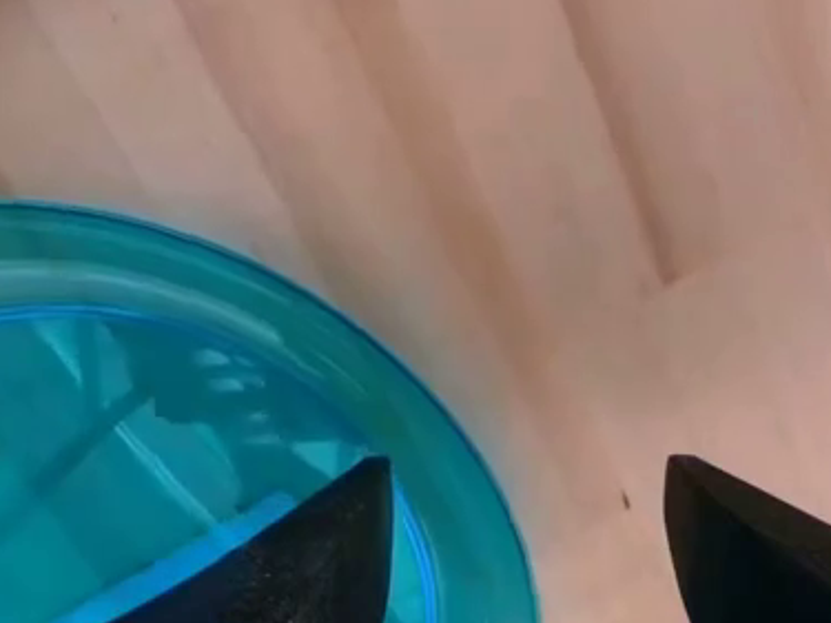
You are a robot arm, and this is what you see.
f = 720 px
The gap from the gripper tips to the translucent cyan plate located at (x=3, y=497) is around 0.098 meters.
